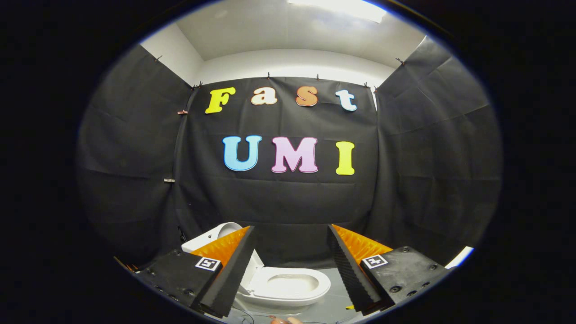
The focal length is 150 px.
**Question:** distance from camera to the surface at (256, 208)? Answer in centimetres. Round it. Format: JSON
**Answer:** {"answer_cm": 106}

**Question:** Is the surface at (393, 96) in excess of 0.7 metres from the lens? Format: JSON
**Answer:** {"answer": true}

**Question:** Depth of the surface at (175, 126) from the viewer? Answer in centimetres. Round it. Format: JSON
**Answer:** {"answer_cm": 106}

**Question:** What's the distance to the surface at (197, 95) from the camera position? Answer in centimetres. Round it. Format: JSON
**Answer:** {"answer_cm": 125}

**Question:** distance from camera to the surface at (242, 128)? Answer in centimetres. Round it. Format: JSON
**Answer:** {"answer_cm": 118}

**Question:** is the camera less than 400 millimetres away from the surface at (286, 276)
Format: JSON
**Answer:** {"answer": false}

